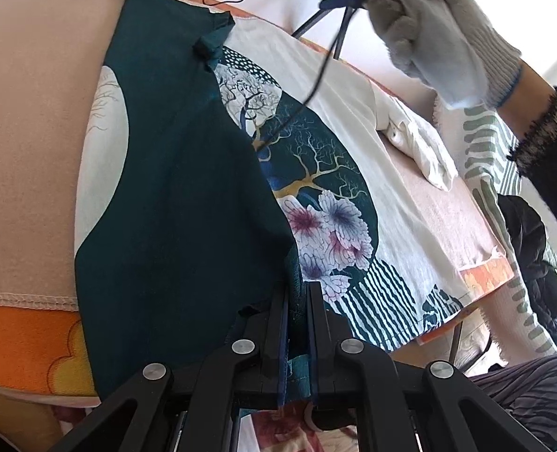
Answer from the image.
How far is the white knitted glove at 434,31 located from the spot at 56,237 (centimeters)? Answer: 28.4 cm
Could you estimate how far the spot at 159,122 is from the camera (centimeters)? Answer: 18.4 cm
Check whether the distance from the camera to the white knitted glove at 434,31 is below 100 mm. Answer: no
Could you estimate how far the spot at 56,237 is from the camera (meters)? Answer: 0.114 m
